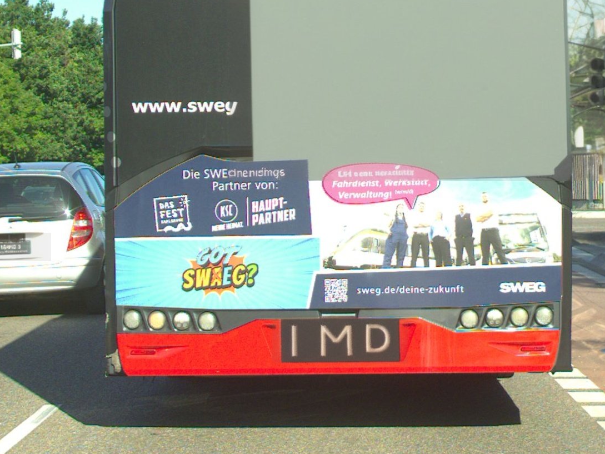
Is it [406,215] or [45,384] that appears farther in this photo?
[45,384]

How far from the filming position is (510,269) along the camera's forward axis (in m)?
10.1

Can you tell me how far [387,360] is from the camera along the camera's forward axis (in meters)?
10.1

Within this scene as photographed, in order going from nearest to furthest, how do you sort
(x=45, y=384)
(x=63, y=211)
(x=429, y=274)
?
1. (x=429, y=274)
2. (x=45, y=384)
3. (x=63, y=211)

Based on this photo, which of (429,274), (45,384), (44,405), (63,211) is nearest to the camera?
(429,274)

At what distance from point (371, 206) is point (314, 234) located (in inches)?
23.0

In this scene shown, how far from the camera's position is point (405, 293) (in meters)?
10.1

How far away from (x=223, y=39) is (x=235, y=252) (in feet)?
3.67

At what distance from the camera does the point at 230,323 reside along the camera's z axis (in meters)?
10.1

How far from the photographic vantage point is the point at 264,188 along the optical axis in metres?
10.1

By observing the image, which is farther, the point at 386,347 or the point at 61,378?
the point at 61,378

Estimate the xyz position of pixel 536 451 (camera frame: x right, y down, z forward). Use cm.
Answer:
(126, 120, 1023)

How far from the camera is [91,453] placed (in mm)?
10235

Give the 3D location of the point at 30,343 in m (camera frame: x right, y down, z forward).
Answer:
(-2.36, 1.01, 16.73)

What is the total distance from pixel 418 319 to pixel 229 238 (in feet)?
3.56

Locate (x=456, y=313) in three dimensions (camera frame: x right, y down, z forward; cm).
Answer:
(82, 46, 1006)

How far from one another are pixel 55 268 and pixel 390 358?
30.2 feet

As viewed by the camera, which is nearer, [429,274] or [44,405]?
[429,274]

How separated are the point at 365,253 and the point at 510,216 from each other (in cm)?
79

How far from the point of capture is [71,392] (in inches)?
511

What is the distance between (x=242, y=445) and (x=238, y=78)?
2004 mm

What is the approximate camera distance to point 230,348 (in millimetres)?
10145

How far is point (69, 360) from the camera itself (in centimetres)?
1524
